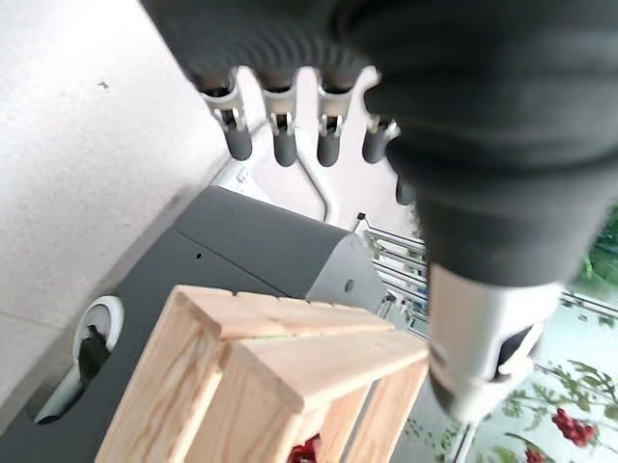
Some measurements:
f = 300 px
Prompt: With the surface at (538, 305) as zero, what's the depth of the surface at (63, 185)? (Unit: millimeters)
Response: 406

Prompt: What depth does the camera see the surface at (185, 439) at? (Unit: millimeters)
Response: 189

Prompt: What's the distance to the surface at (189, 265) from the camera position? (Unit: millimeters)
Response: 488

Prompt: Guess how far the surface at (501, 267) is from the lens. (Unit: millimeters)
Response: 58

